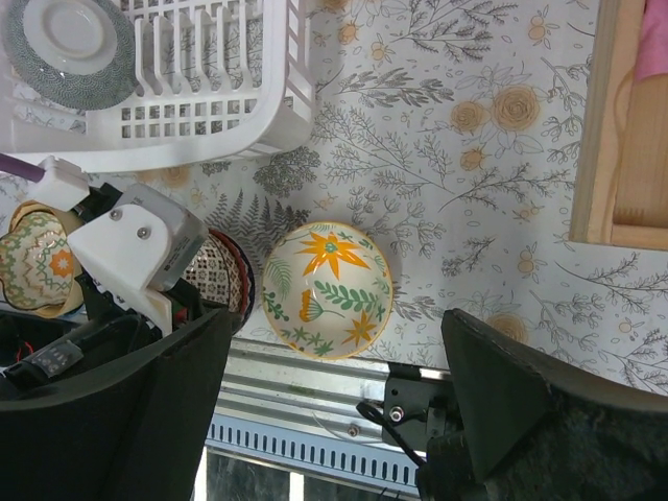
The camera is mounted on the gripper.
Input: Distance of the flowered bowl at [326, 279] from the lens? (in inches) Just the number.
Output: 16.1
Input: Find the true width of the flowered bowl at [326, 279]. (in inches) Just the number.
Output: 4.7
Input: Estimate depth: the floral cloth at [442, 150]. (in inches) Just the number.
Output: 15.0
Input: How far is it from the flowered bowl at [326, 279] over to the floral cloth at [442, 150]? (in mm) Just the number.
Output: 165
